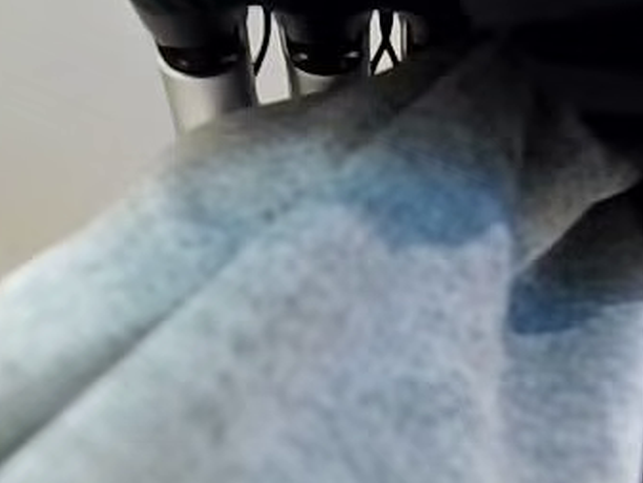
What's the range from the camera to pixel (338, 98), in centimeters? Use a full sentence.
The depth of pixel (338, 98) is 9.4 cm.
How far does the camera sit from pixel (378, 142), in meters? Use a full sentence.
Pixel (378, 142) appears at a camera distance of 0.088 m.
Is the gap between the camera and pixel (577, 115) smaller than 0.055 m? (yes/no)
no
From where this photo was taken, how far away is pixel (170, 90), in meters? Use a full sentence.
Pixel (170, 90) appears at a camera distance of 0.115 m.
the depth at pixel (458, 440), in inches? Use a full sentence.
Pixel (458, 440) is at a depth of 3.0 in.
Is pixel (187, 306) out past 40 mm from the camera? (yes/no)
yes
